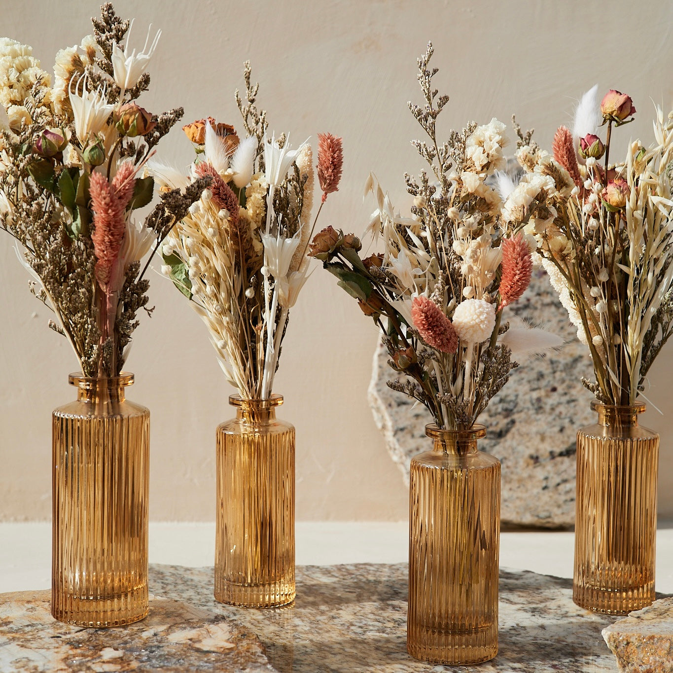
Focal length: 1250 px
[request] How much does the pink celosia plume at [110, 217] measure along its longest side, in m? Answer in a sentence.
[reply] Taking its longest dimension, the pink celosia plume at [110, 217] measures about 0.065 m.
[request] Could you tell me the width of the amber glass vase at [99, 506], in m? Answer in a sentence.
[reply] The breadth of the amber glass vase at [99, 506] is about 0.051 m.
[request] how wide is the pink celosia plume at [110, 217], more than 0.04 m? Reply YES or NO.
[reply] NO.
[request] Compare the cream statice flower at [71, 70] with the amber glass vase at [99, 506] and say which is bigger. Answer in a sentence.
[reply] Between the cream statice flower at [71, 70] and the amber glass vase at [99, 506], the one that would be longer end to end is the amber glass vase.
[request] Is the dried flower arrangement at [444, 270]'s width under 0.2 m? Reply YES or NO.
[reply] YES.
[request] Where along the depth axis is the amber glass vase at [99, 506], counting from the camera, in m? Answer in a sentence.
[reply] The camera is separated from the amber glass vase at [99, 506] by 0.679 m.
